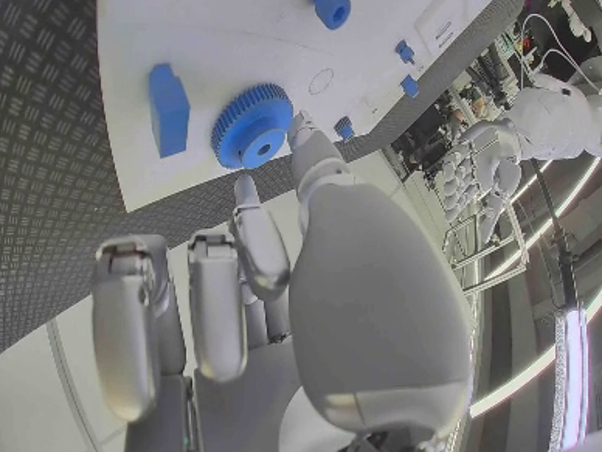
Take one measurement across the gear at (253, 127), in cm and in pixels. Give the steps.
True span: about 5.5 cm
Opposite edges: (215, 153), (290, 103)
Span in the image = sqrt((290 - 215)^2 + (153 - 103)^2) = 90 px
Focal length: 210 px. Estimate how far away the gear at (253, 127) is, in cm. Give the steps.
Depth = focal length * true span / span in the image = 210 * 5.5 / 90 = 12.8 cm
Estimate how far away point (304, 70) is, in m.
0.130
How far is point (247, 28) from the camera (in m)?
0.079
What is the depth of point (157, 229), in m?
0.179
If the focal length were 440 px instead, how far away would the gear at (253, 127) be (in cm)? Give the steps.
Depth = focal length * true span / span in the image = 440 * 5.5 / 90 = 26.9 cm
